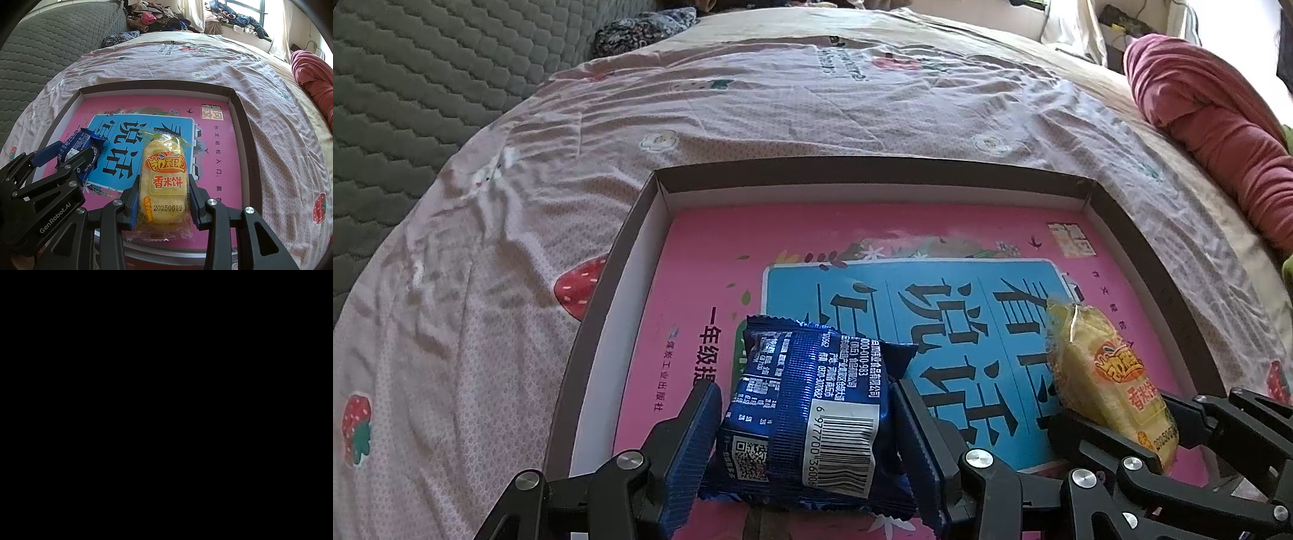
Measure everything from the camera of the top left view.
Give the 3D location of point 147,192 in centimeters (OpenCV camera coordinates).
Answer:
(-1.3, 3.5, 8.9)

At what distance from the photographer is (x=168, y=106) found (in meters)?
0.19

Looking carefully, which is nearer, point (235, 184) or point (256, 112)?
point (235, 184)

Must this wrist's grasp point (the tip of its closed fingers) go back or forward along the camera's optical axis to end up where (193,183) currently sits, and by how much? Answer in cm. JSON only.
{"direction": "back", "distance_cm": 3.1}

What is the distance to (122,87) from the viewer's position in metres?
0.21

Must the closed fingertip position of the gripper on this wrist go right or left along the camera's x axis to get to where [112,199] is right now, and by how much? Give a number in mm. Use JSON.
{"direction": "left", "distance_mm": 59}

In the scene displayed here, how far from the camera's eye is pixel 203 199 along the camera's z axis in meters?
0.08

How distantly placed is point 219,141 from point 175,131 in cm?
5.9

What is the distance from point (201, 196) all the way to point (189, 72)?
9.96 inches

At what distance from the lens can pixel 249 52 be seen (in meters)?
0.52

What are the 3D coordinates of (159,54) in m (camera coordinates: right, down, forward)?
(-0.018, -0.292, 0.334)

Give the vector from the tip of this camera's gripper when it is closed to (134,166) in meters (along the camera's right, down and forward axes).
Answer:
(-0.036, -0.012, 0.012)

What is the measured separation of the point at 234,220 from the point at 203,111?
0.504ft

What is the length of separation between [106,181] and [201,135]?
12.8 cm

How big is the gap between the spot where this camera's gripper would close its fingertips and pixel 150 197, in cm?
4.4

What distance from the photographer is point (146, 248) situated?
3.51 inches

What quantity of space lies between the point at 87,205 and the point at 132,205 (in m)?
0.09

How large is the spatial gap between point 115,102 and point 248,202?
242mm

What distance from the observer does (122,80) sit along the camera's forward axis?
240 millimetres

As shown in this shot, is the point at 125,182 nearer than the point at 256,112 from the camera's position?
Yes

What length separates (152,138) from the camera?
0.12 metres

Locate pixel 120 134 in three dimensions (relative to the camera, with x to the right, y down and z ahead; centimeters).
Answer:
(-6.1, -1.4, 16.7)

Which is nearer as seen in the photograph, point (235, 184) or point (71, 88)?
point (235, 184)

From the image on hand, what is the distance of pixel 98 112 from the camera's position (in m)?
0.20

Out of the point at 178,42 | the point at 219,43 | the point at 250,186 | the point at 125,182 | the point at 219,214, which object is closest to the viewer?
the point at 219,214

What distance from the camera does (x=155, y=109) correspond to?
189 mm

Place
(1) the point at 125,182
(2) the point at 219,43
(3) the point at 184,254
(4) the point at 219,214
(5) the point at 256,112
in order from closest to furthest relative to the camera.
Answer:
(4) the point at 219,214
(3) the point at 184,254
(1) the point at 125,182
(5) the point at 256,112
(2) the point at 219,43
